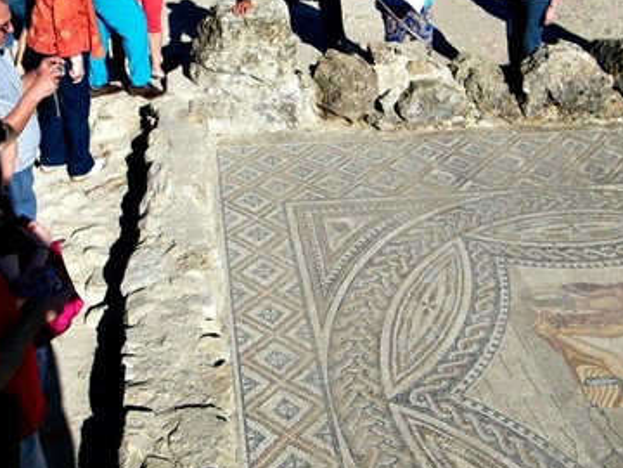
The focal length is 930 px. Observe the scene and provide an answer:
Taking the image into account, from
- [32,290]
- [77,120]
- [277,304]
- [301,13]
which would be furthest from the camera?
[301,13]

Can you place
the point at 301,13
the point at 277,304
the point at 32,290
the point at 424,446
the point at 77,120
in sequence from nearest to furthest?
the point at 32,290
the point at 424,446
the point at 277,304
the point at 77,120
the point at 301,13

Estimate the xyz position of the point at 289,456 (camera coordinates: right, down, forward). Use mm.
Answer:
(-81, 819, 3494)

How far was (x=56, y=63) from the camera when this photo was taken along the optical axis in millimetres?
3959

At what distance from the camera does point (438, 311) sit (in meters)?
4.23

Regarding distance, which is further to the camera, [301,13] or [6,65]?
[301,13]

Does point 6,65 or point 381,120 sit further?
point 381,120

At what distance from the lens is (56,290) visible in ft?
9.24

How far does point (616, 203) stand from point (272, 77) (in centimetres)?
211

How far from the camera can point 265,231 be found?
4680 millimetres

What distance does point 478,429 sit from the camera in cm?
364

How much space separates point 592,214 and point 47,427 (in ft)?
9.54

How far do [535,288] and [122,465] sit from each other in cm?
210

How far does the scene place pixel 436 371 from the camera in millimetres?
3900

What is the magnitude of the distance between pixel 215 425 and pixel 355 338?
89 cm

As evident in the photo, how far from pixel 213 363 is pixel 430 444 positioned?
88 centimetres

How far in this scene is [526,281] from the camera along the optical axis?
4.41 meters

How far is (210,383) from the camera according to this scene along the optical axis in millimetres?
3582

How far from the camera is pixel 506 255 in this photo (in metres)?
4.58

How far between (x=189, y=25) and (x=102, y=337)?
417 centimetres

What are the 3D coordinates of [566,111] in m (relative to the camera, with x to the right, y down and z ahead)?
(1.59, -0.76, 5.83)

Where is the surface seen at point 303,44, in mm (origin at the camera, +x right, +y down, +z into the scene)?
(-62, -1523, 7395)

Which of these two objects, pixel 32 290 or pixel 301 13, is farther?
pixel 301 13
